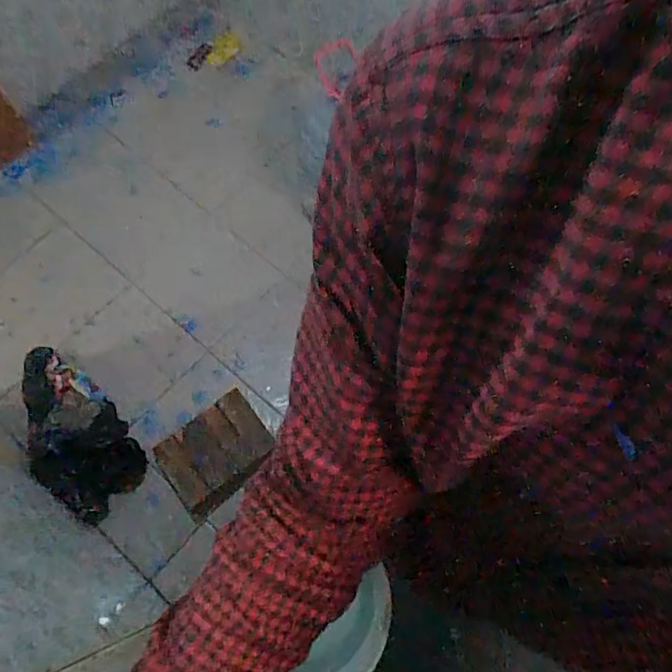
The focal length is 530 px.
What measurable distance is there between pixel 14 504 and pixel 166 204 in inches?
30.37

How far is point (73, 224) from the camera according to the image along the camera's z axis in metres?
1.540

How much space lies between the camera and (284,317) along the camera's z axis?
1.371 meters

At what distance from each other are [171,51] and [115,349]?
1.018 m

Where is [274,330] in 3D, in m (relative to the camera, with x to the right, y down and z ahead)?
(-0.160, -0.015, 1.372)

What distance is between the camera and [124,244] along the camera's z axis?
146.4 centimetres

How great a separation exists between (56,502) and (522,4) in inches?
49.73

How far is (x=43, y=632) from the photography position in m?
0.687

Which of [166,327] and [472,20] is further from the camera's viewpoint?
[166,327]

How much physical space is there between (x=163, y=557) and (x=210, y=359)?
0.475 metres

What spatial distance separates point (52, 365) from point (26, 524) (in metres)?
0.470

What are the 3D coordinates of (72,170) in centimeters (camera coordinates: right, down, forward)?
(-74.0, -46.6, 147.6)

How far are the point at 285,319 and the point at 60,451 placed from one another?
2.025 feet

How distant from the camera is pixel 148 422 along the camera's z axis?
52.14 inches

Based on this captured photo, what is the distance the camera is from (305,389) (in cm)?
27.8

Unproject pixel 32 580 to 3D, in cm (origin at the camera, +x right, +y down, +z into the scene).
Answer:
(-44.1, 35.5, 76.5)

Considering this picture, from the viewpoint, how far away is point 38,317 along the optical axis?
153.6 centimetres

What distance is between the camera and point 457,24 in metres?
0.156

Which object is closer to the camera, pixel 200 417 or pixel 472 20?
pixel 472 20

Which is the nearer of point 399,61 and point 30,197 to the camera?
point 399,61

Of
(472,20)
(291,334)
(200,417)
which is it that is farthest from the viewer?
(291,334)

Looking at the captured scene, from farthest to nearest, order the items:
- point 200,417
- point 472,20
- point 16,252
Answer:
point 16,252 → point 200,417 → point 472,20

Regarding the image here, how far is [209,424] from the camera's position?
1.224 m
